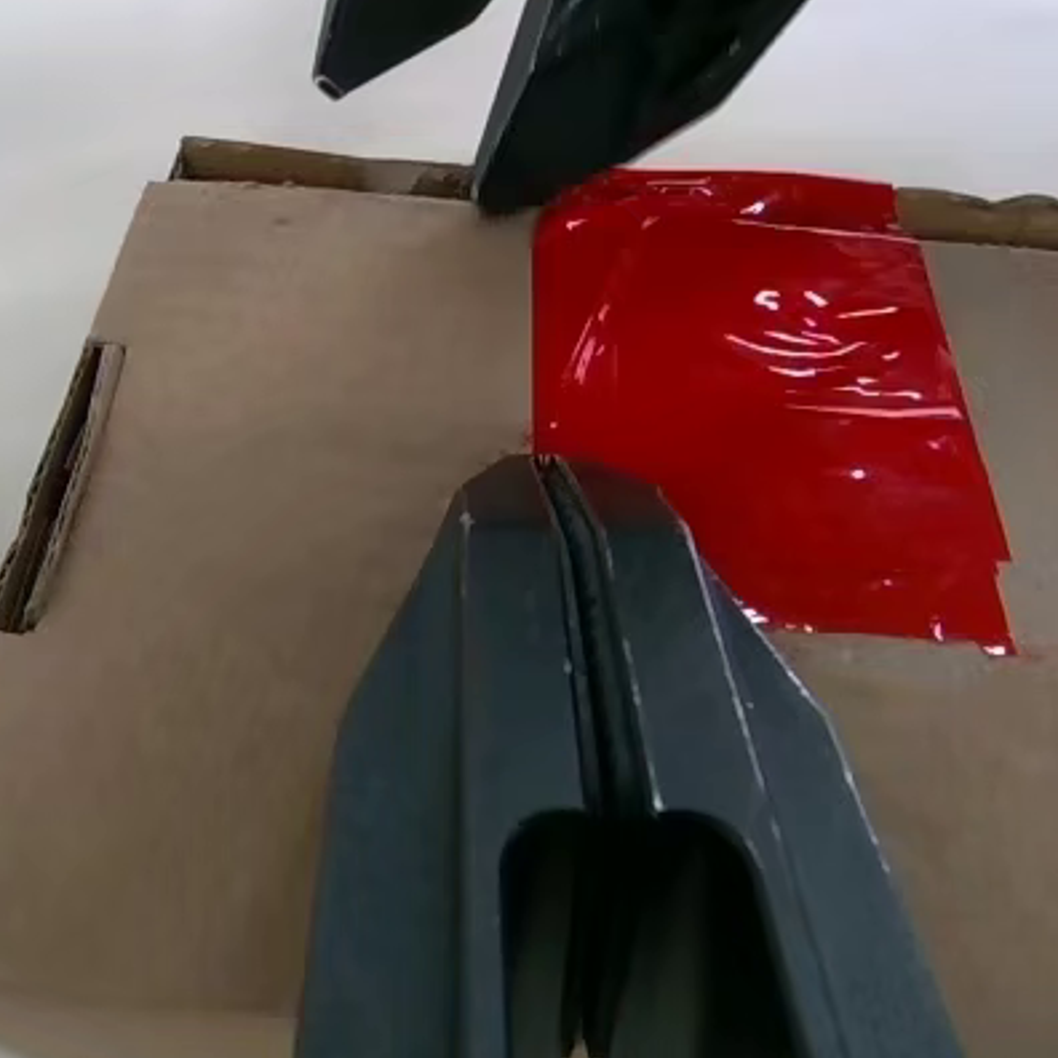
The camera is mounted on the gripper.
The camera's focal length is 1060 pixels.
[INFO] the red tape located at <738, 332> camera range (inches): 4.5
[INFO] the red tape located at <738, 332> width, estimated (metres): 0.046
